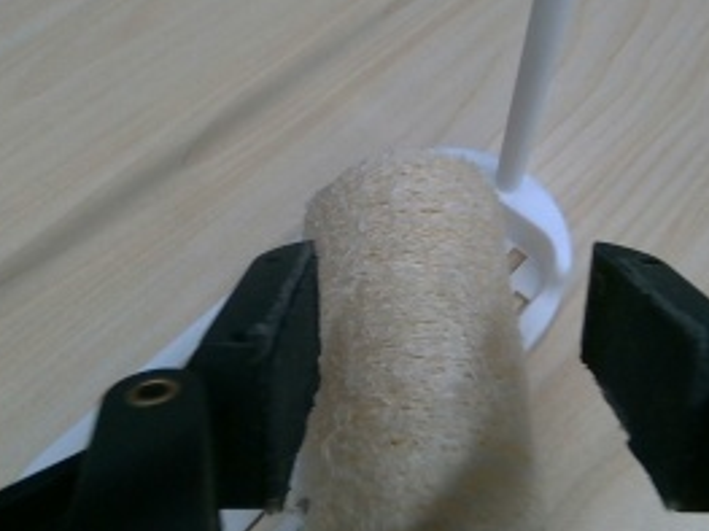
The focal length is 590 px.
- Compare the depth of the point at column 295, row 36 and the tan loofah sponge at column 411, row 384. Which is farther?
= point at column 295, row 36
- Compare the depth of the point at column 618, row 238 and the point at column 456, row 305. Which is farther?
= point at column 618, row 238
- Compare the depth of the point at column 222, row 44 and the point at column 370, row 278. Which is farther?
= point at column 222, row 44
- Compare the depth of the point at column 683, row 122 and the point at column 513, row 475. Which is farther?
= point at column 683, row 122
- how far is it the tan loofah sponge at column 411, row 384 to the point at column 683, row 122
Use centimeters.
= 15
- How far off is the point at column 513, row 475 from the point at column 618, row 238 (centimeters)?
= 11
